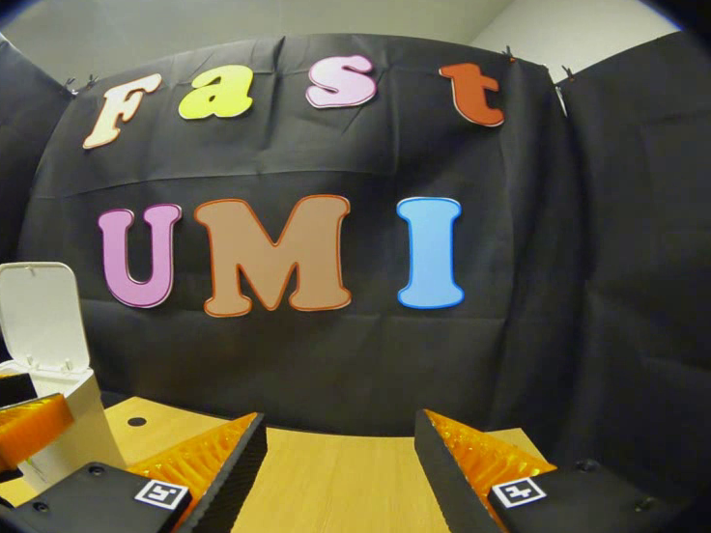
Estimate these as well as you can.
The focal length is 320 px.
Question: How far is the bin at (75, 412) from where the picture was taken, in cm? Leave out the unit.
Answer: 24.0

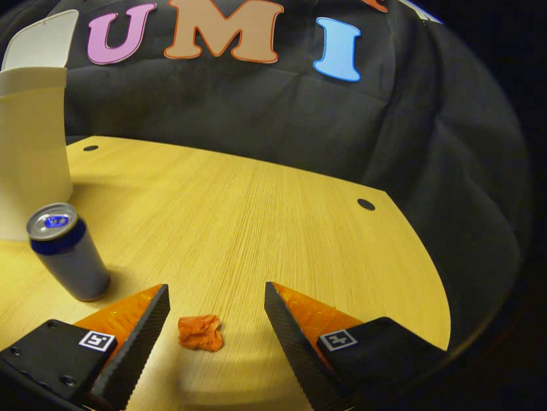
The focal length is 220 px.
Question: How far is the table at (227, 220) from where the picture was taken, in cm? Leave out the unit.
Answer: 33.9

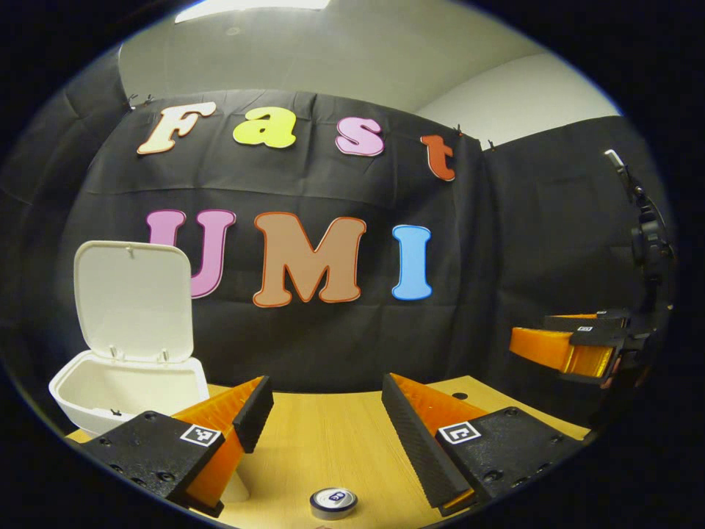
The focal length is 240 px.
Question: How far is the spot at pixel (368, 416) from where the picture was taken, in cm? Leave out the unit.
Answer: 51.5

